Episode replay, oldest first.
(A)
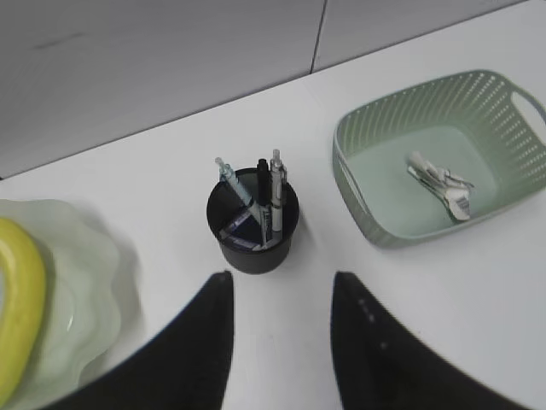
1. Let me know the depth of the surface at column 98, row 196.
48.1 centimetres
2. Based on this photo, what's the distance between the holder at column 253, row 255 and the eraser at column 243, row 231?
3.2 centimetres
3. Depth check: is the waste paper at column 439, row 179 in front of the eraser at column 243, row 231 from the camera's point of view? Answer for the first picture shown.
no
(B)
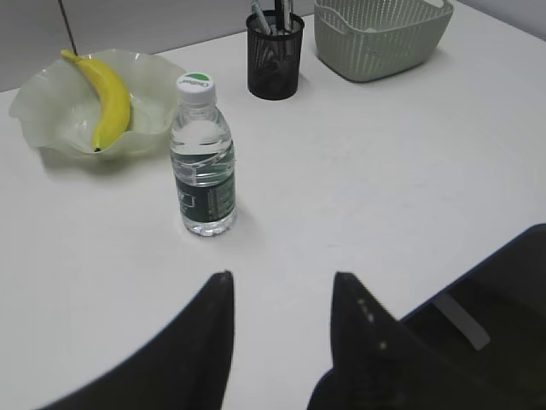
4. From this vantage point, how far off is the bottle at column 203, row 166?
37.4 centimetres
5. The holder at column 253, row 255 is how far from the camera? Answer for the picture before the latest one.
36.9 centimetres
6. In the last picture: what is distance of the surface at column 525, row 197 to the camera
51.1 centimetres
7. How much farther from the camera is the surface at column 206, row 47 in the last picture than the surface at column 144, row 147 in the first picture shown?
23.0 centimetres
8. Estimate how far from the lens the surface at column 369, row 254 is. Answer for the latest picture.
43.9 centimetres
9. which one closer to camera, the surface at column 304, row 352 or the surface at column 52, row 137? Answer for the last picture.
the surface at column 304, row 352
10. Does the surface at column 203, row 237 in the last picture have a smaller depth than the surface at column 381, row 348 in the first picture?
no
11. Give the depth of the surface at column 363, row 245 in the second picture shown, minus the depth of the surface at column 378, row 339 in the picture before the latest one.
36.4 centimetres
